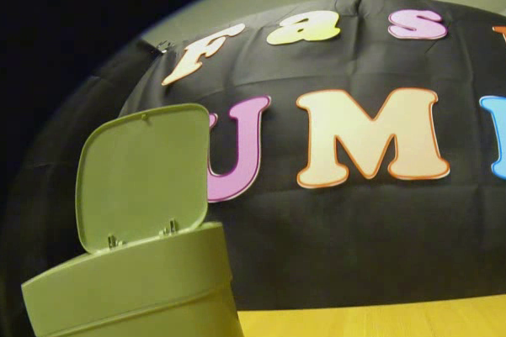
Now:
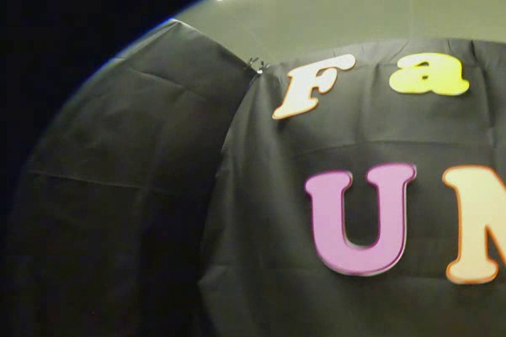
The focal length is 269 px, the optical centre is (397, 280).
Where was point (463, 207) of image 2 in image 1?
[313, 122]
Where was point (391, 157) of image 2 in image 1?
[253, 94]
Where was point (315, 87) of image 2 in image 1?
[203, 54]
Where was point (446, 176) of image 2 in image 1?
[299, 101]
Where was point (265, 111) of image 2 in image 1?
[158, 80]
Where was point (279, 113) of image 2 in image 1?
[167, 79]
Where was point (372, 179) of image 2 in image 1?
[233, 114]
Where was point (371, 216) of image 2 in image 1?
[232, 146]
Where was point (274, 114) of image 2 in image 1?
[164, 81]
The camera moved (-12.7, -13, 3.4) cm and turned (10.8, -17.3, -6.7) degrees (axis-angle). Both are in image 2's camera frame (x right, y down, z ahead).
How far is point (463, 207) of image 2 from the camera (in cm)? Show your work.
Match in image 1: (313, 122)
Lens distortion: too large to triangulate
Depth by eye ≈ 56.0 cm
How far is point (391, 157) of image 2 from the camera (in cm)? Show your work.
Match in image 1: (253, 94)
Lens distortion: too large to triangulate
Depth by eye ≈ 58.0 cm
